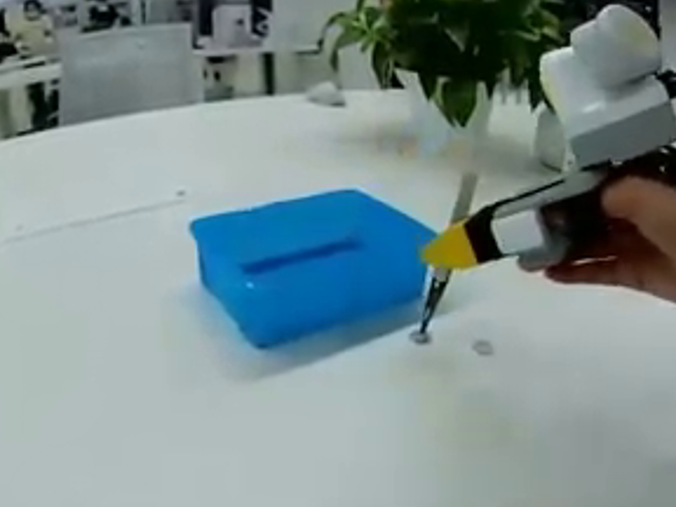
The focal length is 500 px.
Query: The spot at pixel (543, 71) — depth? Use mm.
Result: 247 millimetres from the camera.
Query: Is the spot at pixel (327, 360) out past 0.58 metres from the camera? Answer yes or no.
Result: no
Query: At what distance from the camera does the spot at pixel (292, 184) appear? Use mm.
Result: Approximately 642 millimetres.
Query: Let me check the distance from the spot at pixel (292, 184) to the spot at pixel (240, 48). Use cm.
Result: I get 267.8 centimetres.
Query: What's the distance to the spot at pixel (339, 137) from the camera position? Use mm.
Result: 869 millimetres.
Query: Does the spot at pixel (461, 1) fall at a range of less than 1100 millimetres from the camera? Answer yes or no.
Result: yes
